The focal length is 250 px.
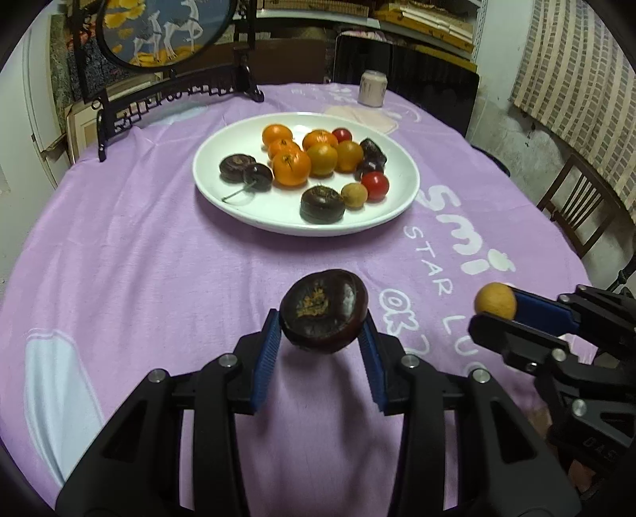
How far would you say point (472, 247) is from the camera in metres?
0.231

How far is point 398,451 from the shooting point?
108mm

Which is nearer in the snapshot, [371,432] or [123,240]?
[371,432]

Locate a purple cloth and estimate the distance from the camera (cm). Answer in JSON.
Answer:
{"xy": [139, 259], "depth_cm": 17.4}

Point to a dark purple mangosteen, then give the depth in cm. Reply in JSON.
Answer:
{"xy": [324, 308], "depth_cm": 10.3}

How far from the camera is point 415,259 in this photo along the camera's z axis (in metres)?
0.214

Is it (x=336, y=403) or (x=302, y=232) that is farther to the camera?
(x=302, y=232)

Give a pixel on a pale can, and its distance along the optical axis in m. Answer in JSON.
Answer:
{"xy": [373, 88], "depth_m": 0.476}

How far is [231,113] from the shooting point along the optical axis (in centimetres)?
41.2

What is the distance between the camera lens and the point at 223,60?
32.47 inches

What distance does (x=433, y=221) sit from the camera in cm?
25.2

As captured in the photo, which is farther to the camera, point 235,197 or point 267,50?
point 267,50

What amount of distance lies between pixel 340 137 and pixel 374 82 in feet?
1.023

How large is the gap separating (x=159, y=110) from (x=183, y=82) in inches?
3.23

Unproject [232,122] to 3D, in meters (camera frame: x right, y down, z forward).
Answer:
(-0.153, -0.232, 0.374)

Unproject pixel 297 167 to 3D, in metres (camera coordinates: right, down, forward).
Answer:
(-0.020, -0.083, 0.229)

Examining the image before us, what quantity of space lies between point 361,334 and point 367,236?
137 millimetres

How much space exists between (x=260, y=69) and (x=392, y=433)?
51.73 inches

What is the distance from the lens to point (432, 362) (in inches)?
5.98

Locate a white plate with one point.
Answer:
[223, 198]

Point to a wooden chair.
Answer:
(580, 207)

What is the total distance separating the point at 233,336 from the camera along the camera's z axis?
15.3 centimetres
